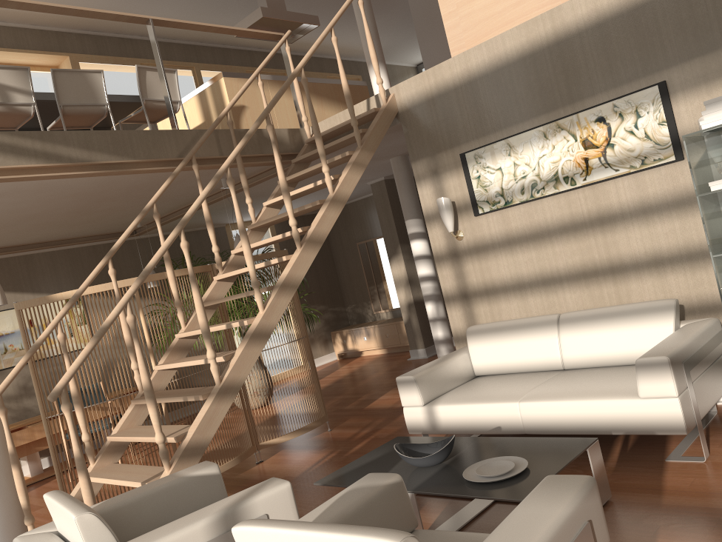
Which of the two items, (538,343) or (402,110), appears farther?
(402,110)

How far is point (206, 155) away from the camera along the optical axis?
5.22 meters

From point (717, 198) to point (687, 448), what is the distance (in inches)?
53.7

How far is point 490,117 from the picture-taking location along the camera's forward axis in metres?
4.78

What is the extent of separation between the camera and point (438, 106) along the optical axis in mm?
5063

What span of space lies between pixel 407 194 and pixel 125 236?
3.35 metres

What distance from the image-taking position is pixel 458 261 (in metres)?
5.18

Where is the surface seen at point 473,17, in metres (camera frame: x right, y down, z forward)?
(0.85, -1.92, 4.95)

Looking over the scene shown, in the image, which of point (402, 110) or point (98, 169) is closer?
point (98, 169)

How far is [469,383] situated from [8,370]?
5295 mm

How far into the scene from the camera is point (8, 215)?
18.4ft

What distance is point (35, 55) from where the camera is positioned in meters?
7.94

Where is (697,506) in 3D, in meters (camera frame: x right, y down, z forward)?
(1.44, 1.01, 2.79)

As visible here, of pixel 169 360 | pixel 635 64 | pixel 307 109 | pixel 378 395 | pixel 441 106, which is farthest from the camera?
pixel 307 109

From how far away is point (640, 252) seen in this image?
4210mm

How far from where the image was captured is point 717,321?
3712 mm

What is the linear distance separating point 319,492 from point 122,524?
61.8 inches

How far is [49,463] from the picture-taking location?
7251 mm

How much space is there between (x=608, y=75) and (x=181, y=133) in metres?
3.11

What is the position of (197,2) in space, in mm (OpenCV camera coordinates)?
(-2075, -3413, 8369)

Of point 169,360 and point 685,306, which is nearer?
point 685,306

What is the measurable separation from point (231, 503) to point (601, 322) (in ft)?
8.32

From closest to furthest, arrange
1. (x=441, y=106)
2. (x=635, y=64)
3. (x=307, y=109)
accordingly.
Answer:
(x=635, y=64), (x=441, y=106), (x=307, y=109)
